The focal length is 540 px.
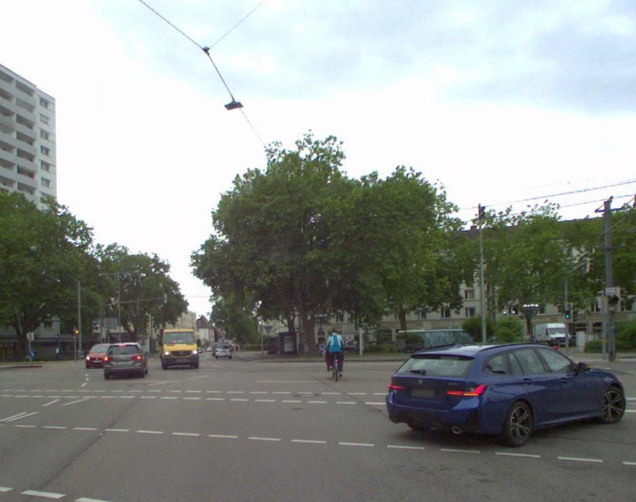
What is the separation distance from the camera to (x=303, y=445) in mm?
7691

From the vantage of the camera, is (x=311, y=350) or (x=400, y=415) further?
(x=311, y=350)

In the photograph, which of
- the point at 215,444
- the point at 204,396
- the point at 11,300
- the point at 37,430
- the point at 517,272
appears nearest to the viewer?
the point at 215,444

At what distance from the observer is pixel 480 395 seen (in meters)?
7.60

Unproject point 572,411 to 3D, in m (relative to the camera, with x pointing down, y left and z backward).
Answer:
(2.55, -3.90, -9.06)

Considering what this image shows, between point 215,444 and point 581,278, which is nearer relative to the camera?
point 215,444

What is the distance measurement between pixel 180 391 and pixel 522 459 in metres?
10.9

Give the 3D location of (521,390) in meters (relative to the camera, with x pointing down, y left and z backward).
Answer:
(2.01, -2.83, -8.14)

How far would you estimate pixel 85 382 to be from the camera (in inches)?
808

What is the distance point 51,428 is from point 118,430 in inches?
60.9

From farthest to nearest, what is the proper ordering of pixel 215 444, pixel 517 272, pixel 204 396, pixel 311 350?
1. pixel 517 272
2. pixel 311 350
3. pixel 204 396
4. pixel 215 444

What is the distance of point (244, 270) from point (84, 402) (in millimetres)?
31857

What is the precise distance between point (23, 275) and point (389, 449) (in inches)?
2351

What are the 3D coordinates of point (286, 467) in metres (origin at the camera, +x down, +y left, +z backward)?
(2.63, 0.41, -6.38)

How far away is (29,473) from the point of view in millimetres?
5653

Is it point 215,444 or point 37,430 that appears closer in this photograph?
point 215,444

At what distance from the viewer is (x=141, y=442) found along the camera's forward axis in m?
7.69

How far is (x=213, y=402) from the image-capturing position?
12.7 metres

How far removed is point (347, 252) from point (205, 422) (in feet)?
147

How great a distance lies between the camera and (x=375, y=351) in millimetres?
51300

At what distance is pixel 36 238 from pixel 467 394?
64826 mm

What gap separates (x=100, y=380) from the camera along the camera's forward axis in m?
21.1

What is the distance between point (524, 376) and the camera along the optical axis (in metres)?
8.42
